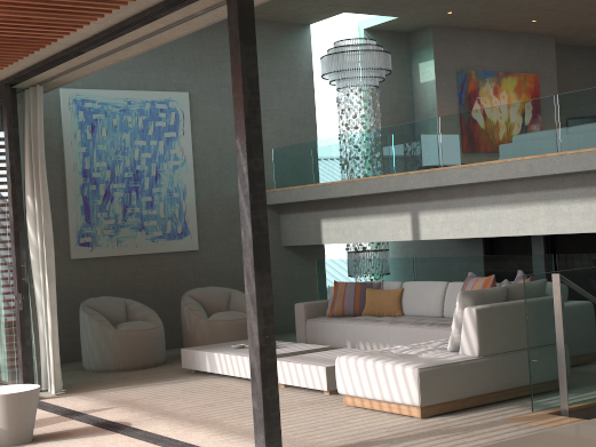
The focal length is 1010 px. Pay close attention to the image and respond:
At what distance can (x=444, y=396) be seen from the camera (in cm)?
722

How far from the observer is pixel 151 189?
42.0 feet

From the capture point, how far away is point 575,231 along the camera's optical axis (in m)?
9.61

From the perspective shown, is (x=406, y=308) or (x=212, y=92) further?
(x=212, y=92)

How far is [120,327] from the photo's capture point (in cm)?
1109

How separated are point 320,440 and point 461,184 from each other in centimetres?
466

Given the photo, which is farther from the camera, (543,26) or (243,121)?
(543,26)

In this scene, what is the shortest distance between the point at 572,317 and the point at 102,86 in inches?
282

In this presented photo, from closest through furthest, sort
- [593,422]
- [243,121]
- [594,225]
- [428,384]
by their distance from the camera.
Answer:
[593,422] → [243,121] → [428,384] → [594,225]

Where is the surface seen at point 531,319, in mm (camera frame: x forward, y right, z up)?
(7183, 1668, -686)

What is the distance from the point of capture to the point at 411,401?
7164 mm

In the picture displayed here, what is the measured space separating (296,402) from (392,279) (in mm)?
4732

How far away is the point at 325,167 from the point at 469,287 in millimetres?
3577

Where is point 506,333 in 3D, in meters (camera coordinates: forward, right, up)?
(7.60, 1.57, -0.83)

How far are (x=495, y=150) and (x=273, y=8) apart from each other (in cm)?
420

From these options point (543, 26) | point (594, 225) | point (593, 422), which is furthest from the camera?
point (543, 26)

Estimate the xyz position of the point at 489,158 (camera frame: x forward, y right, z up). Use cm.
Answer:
(1040, 198, 67)

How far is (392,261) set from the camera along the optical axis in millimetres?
12716

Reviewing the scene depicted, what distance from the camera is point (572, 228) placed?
9.64 metres

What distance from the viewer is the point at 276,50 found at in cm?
1397

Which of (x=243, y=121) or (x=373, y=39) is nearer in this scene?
(x=243, y=121)

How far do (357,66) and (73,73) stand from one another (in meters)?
5.42

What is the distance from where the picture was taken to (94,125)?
12.4m
